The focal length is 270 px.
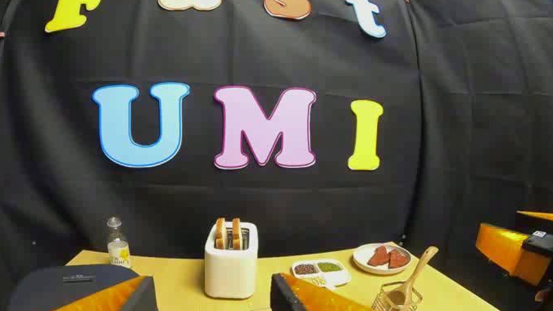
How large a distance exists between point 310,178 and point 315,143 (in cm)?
13.4

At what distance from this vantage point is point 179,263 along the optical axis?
0.70 metres

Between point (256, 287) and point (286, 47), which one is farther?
point (286, 47)

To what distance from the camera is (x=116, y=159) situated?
0.72 meters

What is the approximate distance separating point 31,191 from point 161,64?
0.71 m

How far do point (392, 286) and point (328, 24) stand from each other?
0.96m

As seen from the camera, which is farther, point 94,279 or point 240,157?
point 240,157

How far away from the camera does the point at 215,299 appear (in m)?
0.54

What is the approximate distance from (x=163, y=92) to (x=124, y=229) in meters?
0.54

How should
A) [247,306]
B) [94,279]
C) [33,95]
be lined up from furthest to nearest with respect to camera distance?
[33,95] > [247,306] > [94,279]

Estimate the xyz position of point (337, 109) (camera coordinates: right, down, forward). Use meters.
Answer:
(0.220, -0.183, 0.902)

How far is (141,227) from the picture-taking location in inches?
28.72

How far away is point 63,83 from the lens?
660mm

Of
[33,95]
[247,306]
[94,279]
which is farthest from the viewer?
[33,95]

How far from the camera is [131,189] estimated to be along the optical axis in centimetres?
72.8

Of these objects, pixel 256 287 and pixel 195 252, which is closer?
pixel 256 287

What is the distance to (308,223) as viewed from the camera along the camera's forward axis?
0.87 meters

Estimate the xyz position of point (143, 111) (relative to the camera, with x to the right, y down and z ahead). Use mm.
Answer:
(-418, -164, 749)

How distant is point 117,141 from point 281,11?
79.3cm

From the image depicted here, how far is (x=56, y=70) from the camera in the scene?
0.64 meters

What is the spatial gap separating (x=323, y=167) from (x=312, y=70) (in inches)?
14.89

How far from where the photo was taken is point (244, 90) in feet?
2.74

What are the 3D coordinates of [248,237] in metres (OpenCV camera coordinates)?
(-0.064, 0.238, 0.637)
